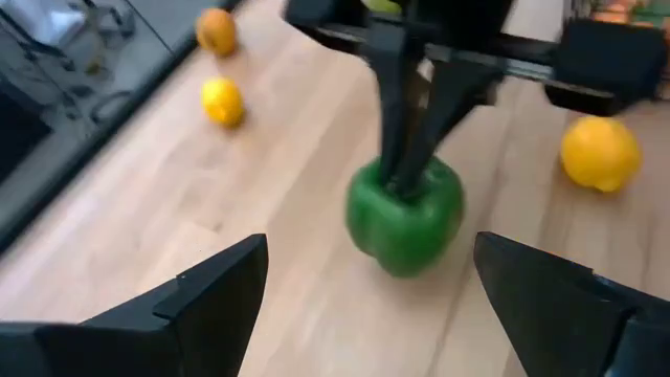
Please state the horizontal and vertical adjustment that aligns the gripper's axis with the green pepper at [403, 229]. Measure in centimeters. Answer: right by 2.9 centimeters, down by 3.5 centimeters
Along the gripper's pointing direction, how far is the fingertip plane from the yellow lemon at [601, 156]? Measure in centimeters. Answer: 15.9 centimeters
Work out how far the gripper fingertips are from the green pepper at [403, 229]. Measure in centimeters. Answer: 9.9 centimeters
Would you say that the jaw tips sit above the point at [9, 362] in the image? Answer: yes
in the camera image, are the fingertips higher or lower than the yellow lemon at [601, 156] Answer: lower
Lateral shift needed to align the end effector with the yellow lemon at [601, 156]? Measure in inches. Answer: right by 7.6 inches
